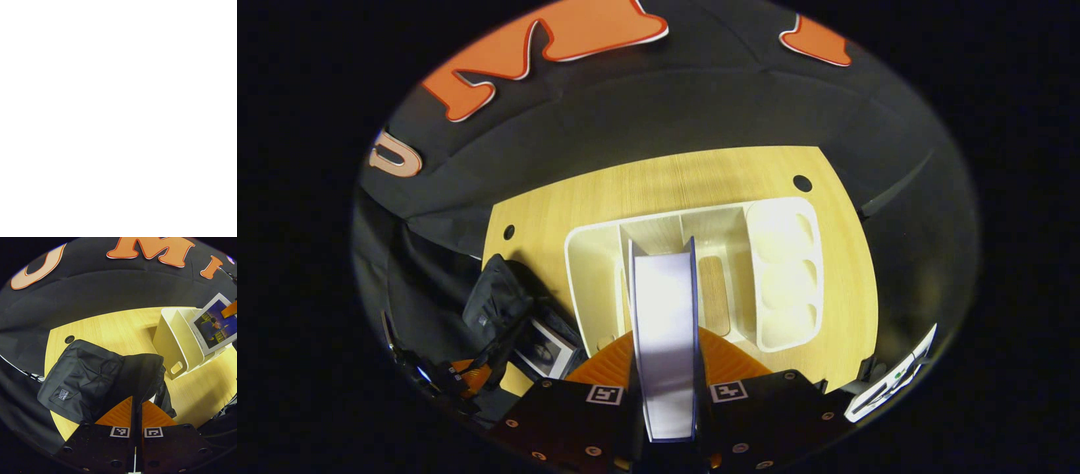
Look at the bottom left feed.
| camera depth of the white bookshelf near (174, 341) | 311 mm |
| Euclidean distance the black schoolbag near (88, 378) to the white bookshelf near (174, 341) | 332 mm |
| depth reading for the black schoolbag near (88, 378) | 364 mm |
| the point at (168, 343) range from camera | 355 mm |
